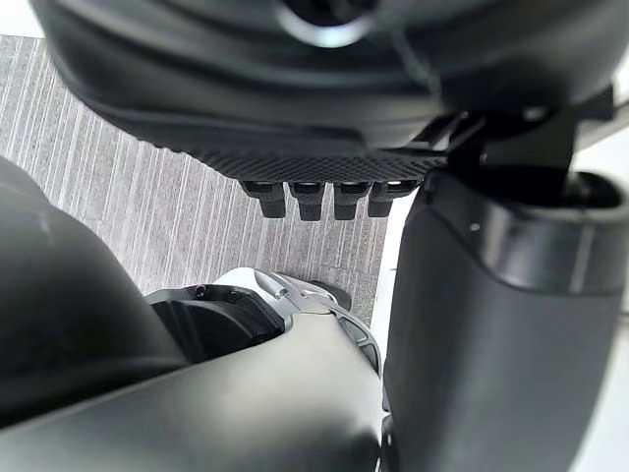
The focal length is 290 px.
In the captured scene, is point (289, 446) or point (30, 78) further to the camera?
point (30, 78)

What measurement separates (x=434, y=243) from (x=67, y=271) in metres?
0.08

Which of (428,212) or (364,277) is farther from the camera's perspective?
(364,277)

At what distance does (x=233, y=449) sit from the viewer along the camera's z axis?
64mm

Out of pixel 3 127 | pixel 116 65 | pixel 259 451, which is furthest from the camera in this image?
pixel 3 127

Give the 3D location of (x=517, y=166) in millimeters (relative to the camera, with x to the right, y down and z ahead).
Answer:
(35, -16, 55)

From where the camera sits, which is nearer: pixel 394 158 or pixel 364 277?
pixel 394 158

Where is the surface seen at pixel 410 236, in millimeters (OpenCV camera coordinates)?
(19, -3, 69)

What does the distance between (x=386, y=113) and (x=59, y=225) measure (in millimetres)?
79

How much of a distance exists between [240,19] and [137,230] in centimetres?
68.2

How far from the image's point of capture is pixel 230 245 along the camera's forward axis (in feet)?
2.02

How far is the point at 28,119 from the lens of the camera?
60.5 centimetres

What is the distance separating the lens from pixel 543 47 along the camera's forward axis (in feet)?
0.14

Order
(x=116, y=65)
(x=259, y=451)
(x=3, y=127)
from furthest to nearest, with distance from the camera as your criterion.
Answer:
(x=3, y=127), (x=259, y=451), (x=116, y=65)

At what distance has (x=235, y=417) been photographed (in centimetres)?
6.9

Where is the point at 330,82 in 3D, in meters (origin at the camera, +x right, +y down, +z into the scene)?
(0.000, -0.027, 0.048)

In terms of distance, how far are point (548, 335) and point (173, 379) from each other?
0.236 ft

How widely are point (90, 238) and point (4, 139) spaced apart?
842mm

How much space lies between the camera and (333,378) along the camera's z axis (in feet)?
0.39

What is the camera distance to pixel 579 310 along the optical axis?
47 millimetres

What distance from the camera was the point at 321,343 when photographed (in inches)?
6.55

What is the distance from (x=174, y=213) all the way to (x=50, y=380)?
0.63 meters

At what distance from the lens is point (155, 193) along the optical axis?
0.61m
